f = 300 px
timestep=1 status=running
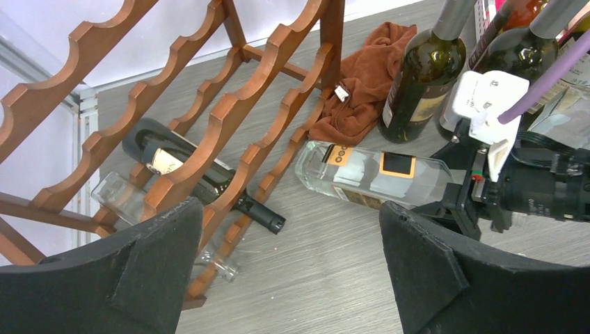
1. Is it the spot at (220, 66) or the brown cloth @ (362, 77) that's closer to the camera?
the brown cloth @ (362, 77)
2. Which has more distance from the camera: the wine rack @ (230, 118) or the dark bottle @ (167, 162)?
the dark bottle
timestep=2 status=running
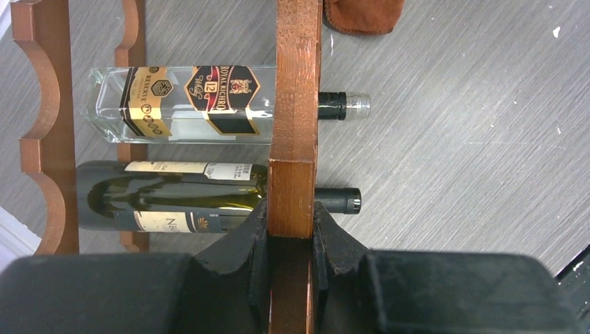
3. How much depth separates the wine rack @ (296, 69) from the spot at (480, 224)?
0.236m
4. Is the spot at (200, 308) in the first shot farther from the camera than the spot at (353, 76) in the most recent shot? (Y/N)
Y
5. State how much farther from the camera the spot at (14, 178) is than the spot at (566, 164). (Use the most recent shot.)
0.059m
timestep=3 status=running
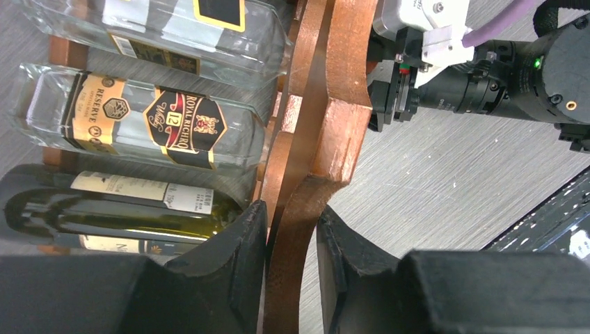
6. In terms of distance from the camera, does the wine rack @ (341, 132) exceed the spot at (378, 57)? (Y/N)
N
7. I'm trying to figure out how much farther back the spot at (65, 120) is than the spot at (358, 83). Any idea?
0.138m
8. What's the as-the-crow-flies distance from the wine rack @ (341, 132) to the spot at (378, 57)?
0.218m
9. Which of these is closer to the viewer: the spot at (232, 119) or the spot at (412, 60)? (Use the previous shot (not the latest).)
the spot at (232, 119)
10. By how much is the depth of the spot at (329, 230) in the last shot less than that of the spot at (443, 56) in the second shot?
0.233m
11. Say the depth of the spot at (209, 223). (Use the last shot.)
0.298m
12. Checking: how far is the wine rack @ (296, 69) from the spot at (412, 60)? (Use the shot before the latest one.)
0.272m
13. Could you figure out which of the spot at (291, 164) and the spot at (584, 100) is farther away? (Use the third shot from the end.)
the spot at (291, 164)
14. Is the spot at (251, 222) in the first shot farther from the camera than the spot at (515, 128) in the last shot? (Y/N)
Y
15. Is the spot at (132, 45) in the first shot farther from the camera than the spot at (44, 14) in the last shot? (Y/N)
Y
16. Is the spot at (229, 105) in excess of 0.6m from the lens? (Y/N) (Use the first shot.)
N
